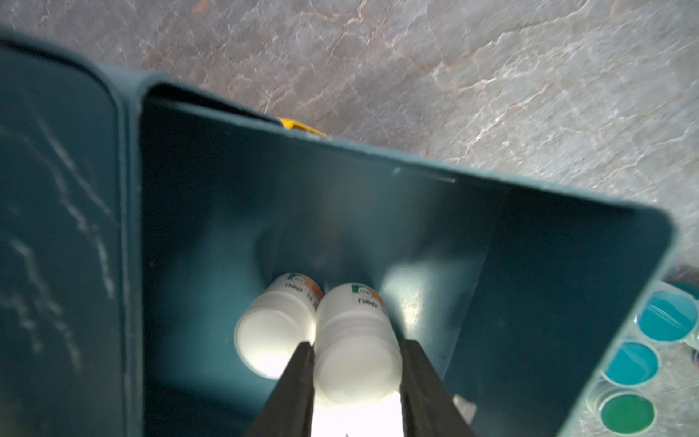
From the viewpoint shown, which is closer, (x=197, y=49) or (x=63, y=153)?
(x=63, y=153)

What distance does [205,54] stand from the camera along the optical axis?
203mm

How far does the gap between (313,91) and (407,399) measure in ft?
0.63

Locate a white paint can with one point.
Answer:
[351,321]

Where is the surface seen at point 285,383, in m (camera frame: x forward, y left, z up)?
(0.073, 0.020, -0.047)

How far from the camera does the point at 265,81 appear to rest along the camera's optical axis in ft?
0.65

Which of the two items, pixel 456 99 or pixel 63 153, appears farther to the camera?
pixel 456 99

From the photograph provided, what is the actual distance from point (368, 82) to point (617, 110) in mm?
164

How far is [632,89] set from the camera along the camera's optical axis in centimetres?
15.5

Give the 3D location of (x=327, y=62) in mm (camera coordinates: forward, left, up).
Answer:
(186, 19, 109)

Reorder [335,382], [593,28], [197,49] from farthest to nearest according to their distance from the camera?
1. [197,49]
2. [593,28]
3. [335,382]

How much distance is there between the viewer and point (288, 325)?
0.11 m

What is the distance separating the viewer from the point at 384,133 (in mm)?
188

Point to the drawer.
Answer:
(435, 234)

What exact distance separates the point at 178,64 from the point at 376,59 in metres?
0.17

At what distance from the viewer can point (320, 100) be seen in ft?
0.63

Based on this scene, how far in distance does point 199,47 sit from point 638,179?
339 mm

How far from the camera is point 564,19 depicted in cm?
15.5

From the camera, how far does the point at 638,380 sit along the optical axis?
15.8 cm
